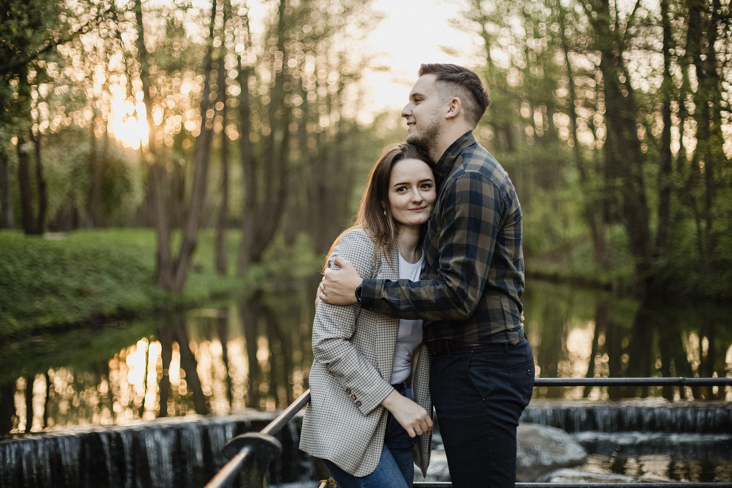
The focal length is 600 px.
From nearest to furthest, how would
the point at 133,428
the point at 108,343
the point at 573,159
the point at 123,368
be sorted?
the point at 133,428 < the point at 123,368 < the point at 108,343 < the point at 573,159

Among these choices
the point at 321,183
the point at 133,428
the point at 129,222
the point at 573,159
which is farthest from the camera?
the point at 129,222

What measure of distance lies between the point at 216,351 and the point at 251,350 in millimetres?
577

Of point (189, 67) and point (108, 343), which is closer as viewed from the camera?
point (108, 343)

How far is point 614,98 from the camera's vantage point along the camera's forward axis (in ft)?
47.0

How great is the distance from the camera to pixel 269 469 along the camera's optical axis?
624 centimetres

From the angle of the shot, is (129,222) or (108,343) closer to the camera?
(108,343)

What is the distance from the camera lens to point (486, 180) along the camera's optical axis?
2010 millimetres

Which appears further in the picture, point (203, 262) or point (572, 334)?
point (203, 262)

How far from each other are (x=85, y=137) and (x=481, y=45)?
16.2 meters

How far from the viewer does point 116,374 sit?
29.0 feet

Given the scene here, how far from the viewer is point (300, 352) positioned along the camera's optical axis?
1016cm

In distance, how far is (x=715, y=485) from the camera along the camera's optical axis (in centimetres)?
268

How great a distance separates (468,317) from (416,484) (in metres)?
0.97

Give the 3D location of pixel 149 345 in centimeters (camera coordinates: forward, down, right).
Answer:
(1070, 181, -387)

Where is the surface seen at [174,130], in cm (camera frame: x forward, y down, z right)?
(2214, -419, -706)

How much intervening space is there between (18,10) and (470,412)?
6.98 meters

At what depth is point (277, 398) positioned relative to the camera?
24.1 feet

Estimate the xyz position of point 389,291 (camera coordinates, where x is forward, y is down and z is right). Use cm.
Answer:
(201, 16, 8)

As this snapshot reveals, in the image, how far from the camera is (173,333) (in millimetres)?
12016

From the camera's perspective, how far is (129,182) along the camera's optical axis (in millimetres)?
30016

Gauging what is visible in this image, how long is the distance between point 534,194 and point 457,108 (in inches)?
931

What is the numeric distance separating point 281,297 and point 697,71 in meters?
12.4
